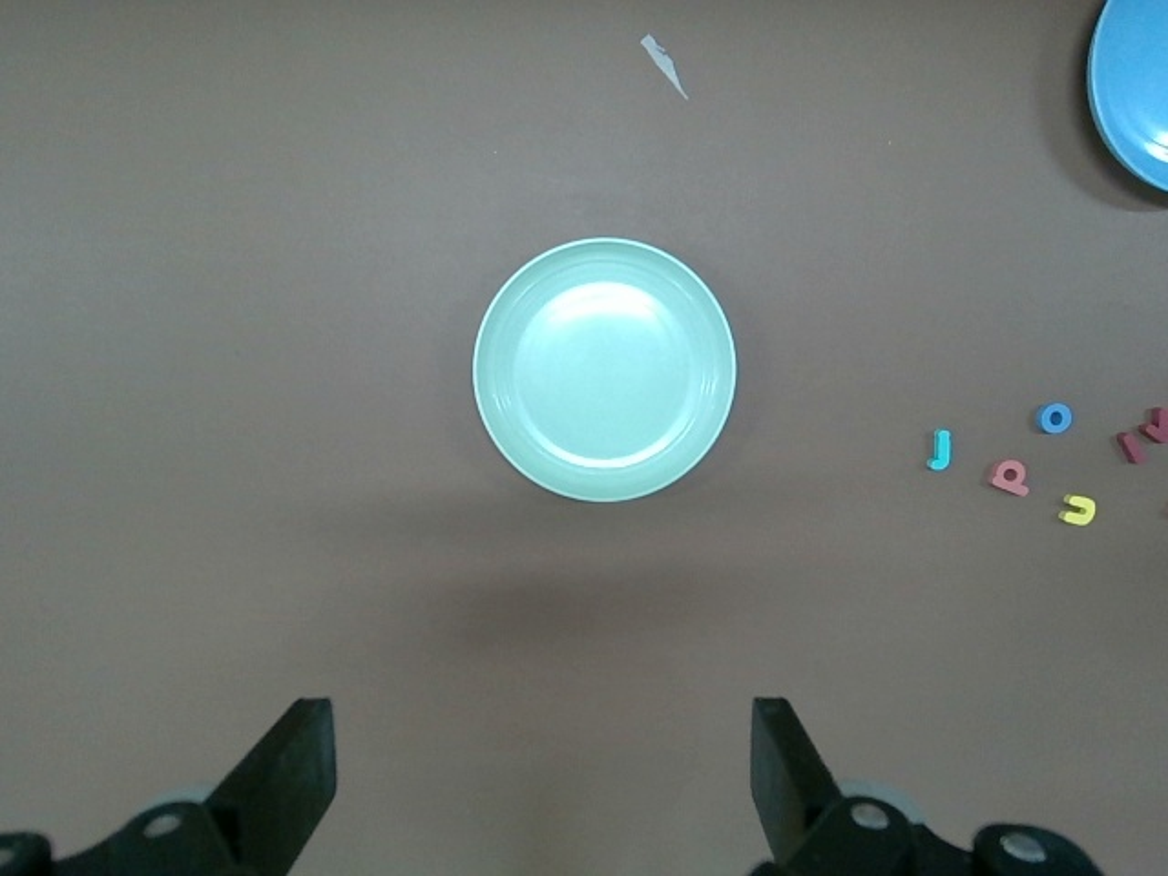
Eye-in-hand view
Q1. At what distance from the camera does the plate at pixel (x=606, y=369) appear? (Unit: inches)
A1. Approximately 21.7 in

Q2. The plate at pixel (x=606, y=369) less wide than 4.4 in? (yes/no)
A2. No

